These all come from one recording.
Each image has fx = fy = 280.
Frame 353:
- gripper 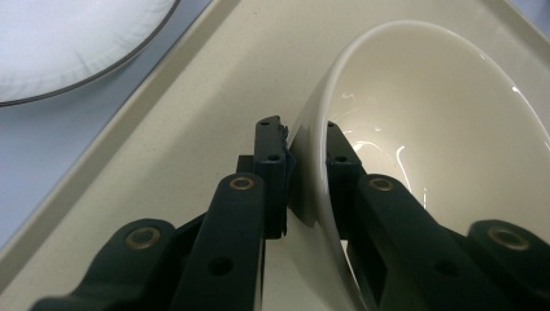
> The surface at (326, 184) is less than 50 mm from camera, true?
no
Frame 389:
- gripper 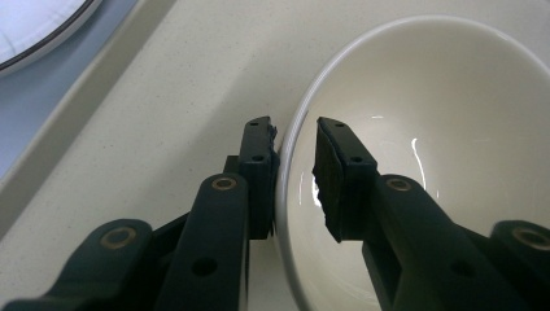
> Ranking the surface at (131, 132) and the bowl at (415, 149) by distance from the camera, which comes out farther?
I'd go with the bowl at (415, 149).
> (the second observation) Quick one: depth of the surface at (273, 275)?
It's roughly 137 mm from the lens.
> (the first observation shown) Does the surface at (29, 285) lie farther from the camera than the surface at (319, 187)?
yes
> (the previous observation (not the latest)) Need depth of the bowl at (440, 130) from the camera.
It's 133 mm away.
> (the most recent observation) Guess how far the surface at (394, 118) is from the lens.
I'd estimate 143 mm.
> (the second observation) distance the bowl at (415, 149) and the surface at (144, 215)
Around 138 mm, point to point.
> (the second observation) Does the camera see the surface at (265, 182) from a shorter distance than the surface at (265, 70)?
yes
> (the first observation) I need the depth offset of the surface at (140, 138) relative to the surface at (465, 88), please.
I'd say 31 mm.
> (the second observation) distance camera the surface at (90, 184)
I'd estimate 121 mm.
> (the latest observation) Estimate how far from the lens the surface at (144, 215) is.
It's roughly 125 mm from the lens.
